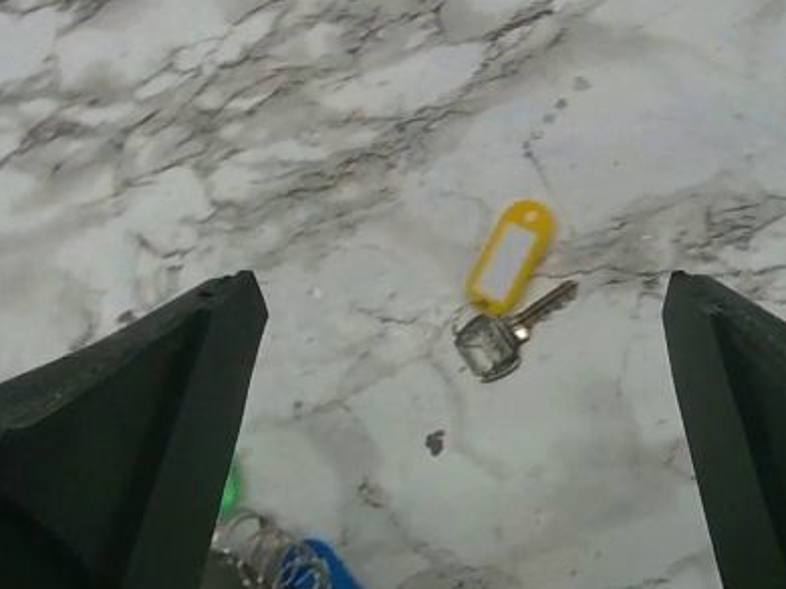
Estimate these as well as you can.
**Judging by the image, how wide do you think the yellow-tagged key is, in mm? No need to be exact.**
21 millimeters

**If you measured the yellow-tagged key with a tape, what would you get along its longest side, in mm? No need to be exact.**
47 millimeters

